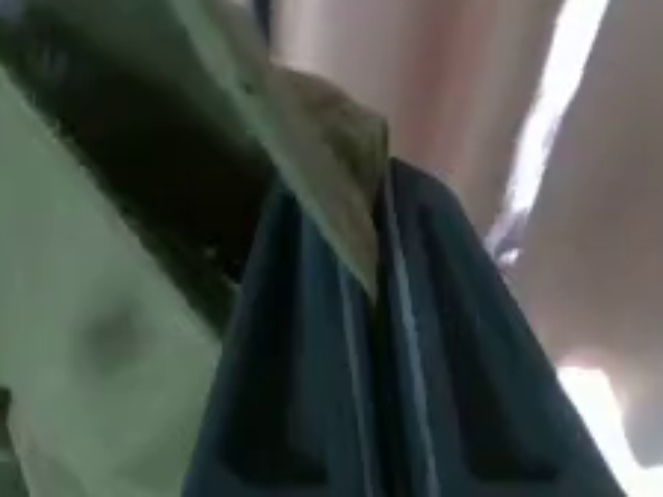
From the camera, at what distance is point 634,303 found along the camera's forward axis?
0.95 metres

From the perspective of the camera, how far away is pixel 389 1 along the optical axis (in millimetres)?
840

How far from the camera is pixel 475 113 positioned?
872 mm

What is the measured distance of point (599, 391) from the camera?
109.4cm

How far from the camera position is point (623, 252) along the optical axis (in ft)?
2.97

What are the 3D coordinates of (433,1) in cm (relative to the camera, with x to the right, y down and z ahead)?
(8.5, -20.6, 80.0)

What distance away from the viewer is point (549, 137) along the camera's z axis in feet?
2.77

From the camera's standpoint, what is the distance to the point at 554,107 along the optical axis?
2.666 feet

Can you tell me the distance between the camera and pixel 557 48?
76.0cm

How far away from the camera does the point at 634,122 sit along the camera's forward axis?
77.4cm

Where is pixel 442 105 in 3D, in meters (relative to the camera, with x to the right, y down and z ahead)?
(0.102, -0.133, 0.892)

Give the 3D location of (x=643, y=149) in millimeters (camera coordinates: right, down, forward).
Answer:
(253, -81, 790)
